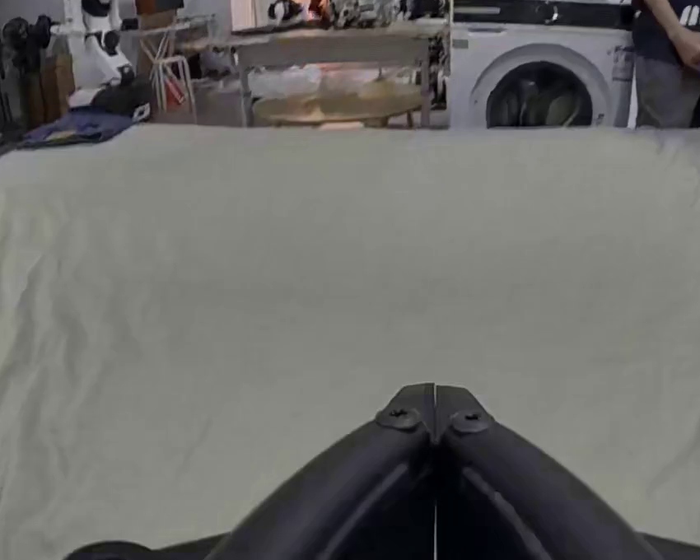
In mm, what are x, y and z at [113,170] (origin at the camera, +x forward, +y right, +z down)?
(818, -459, -185)

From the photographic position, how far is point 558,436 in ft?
0.985

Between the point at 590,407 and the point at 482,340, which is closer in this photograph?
the point at 590,407

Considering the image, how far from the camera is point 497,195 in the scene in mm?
622

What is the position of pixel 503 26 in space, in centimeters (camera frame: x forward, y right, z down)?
(117.8, 43.9, -73.8)

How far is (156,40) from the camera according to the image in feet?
14.015

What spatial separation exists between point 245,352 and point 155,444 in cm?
11.5

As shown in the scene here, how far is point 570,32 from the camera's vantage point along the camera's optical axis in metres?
1.127

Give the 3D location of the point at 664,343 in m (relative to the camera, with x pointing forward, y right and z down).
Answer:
(0.345, 0.267, 0.067)

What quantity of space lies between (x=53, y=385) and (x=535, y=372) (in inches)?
16.46

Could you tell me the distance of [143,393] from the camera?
375mm

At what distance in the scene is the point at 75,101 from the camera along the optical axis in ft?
10.902

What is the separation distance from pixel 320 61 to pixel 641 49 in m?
1.078

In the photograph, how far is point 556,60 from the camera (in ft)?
3.916

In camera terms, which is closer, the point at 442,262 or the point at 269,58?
the point at 442,262

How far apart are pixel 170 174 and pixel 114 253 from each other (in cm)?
27.3

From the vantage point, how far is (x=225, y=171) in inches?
30.73

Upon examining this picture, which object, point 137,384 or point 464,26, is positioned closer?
point 137,384

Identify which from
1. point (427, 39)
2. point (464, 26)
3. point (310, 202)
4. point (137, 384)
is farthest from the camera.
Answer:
point (427, 39)

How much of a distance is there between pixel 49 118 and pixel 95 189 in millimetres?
4476

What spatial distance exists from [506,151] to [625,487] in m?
0.634

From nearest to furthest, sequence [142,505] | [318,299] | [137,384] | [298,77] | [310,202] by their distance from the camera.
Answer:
1. [142,505]
2. [137,384]
3. [318,299]
4. [310,202]
5. [298,77]

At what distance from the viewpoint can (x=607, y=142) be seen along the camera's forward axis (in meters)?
0.766
